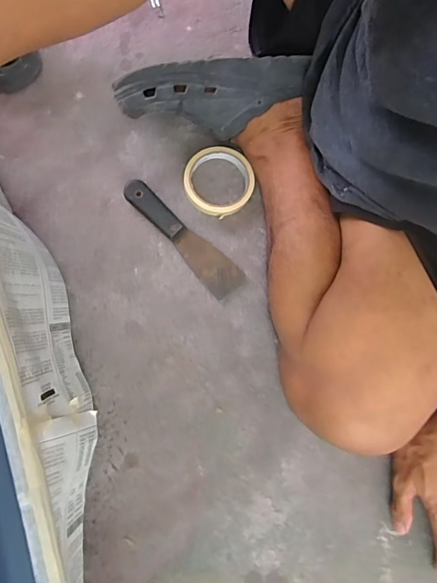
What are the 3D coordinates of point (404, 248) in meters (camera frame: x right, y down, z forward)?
(0.180, -0.046, 0.411)

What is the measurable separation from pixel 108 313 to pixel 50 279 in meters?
0.094

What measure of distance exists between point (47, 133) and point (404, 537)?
68.1 cm

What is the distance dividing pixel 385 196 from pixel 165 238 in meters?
0.274

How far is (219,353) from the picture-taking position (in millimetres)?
527

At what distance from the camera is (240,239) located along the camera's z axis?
0.550m

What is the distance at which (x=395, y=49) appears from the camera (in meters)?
0.276

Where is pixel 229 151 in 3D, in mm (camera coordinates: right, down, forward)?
(15, -197, 542)

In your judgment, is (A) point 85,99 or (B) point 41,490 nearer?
(B) point 41,490

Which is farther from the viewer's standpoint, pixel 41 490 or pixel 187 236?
pixel 187 236

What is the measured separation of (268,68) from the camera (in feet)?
1.557

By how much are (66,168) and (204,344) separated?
1.007ft

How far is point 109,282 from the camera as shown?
523 mm

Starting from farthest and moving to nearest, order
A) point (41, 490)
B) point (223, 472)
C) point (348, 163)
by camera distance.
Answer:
point (223, 472)
point (348, 163)
point (41, 490)

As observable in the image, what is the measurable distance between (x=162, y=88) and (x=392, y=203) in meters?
0.288

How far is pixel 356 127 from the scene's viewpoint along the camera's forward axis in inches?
15.76

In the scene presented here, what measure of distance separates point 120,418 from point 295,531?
0.240m

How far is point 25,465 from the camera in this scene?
12.05 inches

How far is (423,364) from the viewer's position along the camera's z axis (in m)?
0.392

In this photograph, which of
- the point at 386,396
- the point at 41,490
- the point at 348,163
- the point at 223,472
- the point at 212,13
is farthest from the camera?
the point at 212,13

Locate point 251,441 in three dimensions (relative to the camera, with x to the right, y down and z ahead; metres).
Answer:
(0.037, 0.175, 0.520)

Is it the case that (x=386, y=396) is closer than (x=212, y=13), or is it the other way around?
(x=386, y=396)

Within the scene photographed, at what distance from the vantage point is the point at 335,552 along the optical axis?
0.521m
